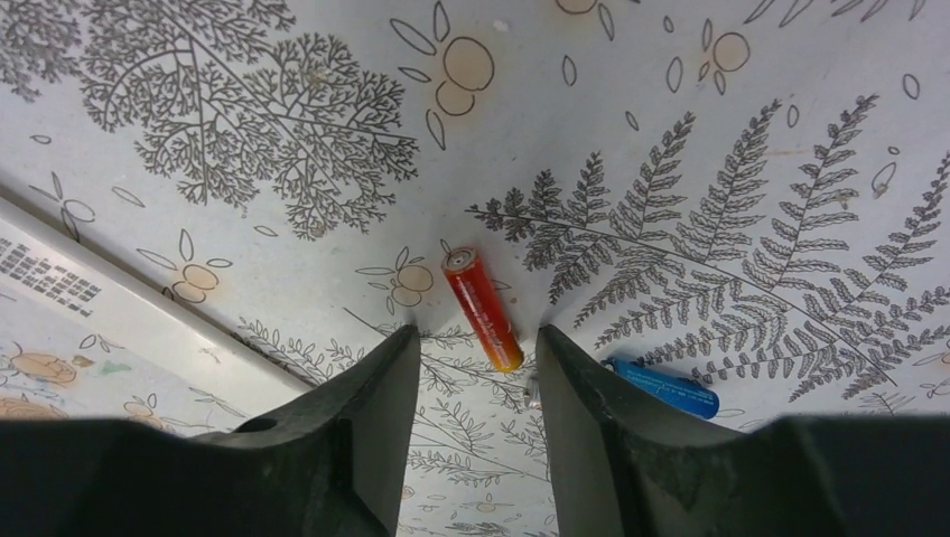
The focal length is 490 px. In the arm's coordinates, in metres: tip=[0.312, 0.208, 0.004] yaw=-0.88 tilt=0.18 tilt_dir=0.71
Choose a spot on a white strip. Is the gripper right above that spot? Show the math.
White strip: at (68, 281)
Going straight down, the gripper lands at: (477, 333)
Offset right in the picture ≈ -0.111 m
Offset up in the picture ≈ 0.026 m
Picture right, in the arm's axes = (cos(yaw), sin(yaw)) = (cos(-0.88), sin(-0.88)) = (0.637, -0.771)
Picture up, in the arm's axes = (-sin(yaw), cos(yaw)) = (0.771, 0.637)
Move = offset right × picture right + offset up × picture up = -0.111 × (0.637, -0.771) + 0.026 × (0.771, 0.637) = (-0.051, 0.102) m
Target = tip + move = (0.312, 0.208) + (-0.051, 0.102) = (0.261, 0.310) m
Length of the move = √((-0.051)² + 0.102²) = 0.114 m
Lined up (within 0.02 m)? 0.114 ≥ 0.02, so no
